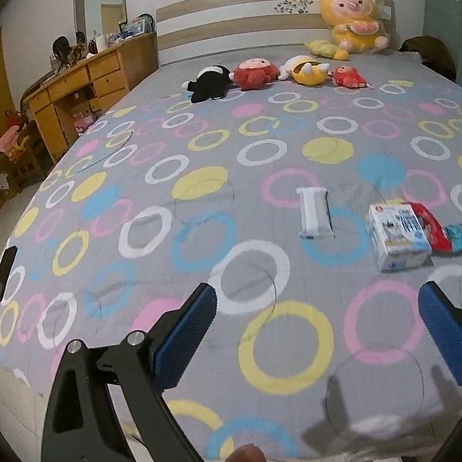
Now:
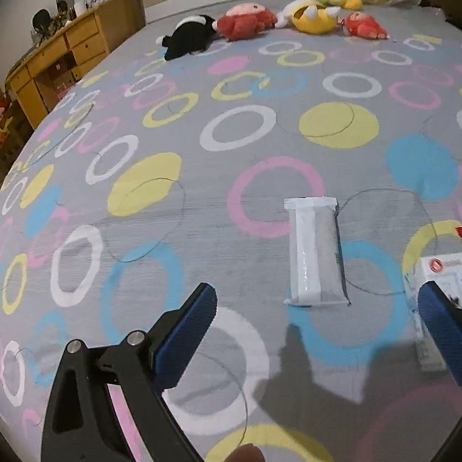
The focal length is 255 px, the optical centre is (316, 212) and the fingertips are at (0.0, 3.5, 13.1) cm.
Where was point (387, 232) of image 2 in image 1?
[356, 204]
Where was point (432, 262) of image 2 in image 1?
[377, 207]
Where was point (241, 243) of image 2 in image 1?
[271, 210]
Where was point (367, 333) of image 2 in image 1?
[346, 250]
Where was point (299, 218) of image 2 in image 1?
[305, 197]
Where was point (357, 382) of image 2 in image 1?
[342, 275]
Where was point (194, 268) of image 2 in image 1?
[243, 224]
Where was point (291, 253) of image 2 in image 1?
[301, 213]
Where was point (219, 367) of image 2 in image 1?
[259, 270]
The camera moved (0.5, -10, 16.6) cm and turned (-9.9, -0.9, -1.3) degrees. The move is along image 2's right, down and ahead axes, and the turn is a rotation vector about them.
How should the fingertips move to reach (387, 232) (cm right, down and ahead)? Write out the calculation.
In image 1: (356, 204)
Lens distortion: small
Corrected for the turn = (356, 204) rotated by (9.9, 0.9, 1.3) degrees = (362, 160)
Disparity in y = 160 - 232 = -72 px
Pixels from centre = 160 - 212 = -52 px
Depth = (focal length * move down - pixels from centre * move ahead) / disparity = (255 * (-10) - (-52) * 16.6) / (-72) = (-2550 - (-863.2)) / (-72) = -1686.8 / (-72) = 23.4 cm
Right of the camera ~ 6.7 cm
Down from the camera ~ 1.8 cm
From the fingertips = (right, down, depth) - fingertips = (6.7, 1.8, 23.4) - (0.0, 3.5, 13.1) = (6.7, -1.7, 10.3) cm
Between the fingers? no
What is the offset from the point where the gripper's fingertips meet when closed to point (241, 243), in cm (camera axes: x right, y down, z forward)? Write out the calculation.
In image 1: (271, 210)
Lens distortion: small
Corrected for the turn = (271, 210) rotated by (9.9, 0.9, 1.3) degrees = (275, 164)
Disparity in y = 164 - 243 = -79 px
Pixels from centre = 164 - 212 = -48 px
Depth = (focal length * move down - pixels from centre * move ahead) / disparity = (255 * (-10) - (-48) * 16.6) / (-79) = (-2550 - (-796.8)) / (-79) = -1753.2 / (-79) = 22.2 cm
Right of the camera ~ -6.8 cm
Down from the camera ~ 2.8 cm
From the fingertips = (right, down, depth) - fingertips = (-6.8, 2.8, 22.2) - (0.0, 3.5, 13.1) = (-6.8, -0.7, 9.1) cm
Between the fingers? no
